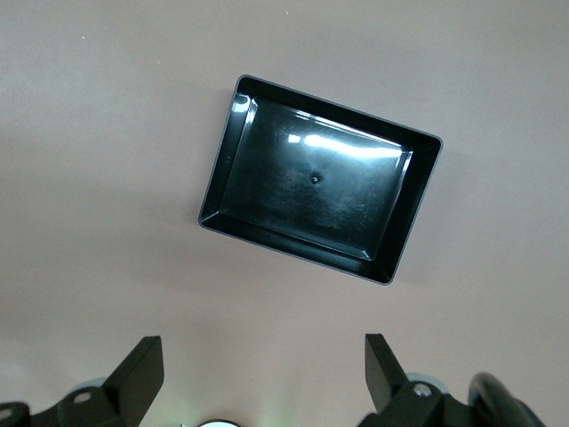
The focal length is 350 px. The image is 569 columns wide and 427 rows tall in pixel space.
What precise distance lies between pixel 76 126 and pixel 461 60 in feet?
2.282

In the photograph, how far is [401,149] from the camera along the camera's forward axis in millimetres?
611

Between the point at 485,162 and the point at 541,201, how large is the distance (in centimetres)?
12.6

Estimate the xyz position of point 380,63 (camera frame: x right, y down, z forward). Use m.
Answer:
(0.162, -0.262, 0.593)

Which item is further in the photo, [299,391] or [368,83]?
[299,391]

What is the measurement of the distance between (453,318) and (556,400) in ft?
0.864

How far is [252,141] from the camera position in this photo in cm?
62.0

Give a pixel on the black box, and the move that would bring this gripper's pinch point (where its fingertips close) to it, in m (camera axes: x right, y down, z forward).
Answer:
(411, 211), offset (0.214, -0.066, 0.399)

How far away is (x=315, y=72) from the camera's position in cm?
59.9

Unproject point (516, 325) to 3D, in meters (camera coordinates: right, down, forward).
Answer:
(0.435, 0.209, 0.647)

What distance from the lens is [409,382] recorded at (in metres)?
0.111

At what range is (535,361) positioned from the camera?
25.79 inches

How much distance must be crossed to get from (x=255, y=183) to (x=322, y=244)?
0.166 metres

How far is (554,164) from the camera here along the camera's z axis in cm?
60.3

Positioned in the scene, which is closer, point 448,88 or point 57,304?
point 448,88

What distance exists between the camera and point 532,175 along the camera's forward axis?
1.994 feet

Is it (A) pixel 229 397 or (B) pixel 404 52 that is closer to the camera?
(B) pixel 404 52

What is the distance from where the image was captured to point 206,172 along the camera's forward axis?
2.070ft
